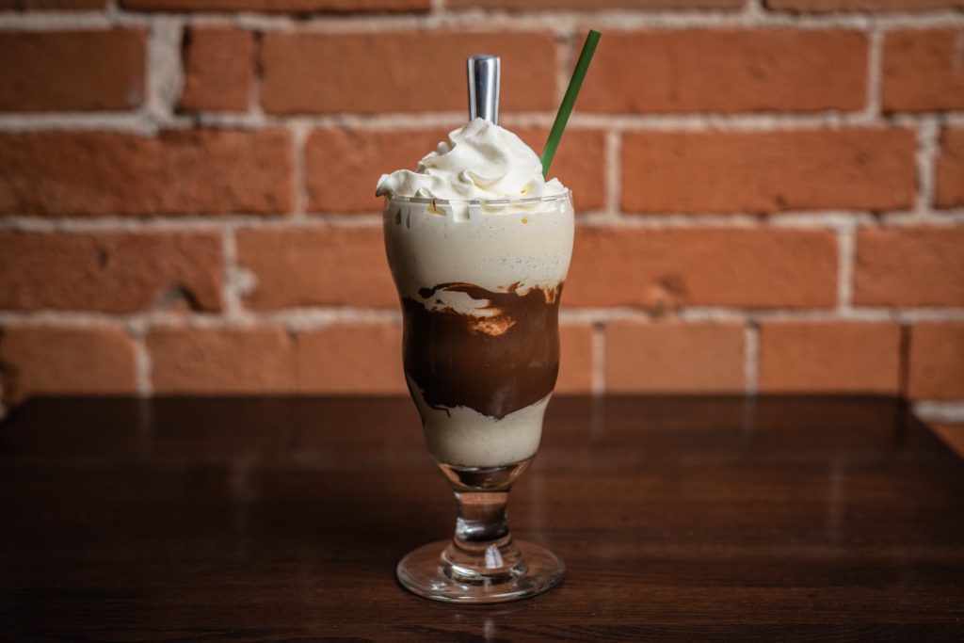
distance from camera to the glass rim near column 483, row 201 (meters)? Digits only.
0.714
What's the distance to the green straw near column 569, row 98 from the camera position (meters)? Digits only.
0.748
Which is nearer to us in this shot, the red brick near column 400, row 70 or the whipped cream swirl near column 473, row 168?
whipped cream swirl
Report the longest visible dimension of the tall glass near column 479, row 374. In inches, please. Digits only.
7.3
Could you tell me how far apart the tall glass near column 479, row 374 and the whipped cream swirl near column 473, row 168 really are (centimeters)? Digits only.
9.5
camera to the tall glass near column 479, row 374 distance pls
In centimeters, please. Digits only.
73.6
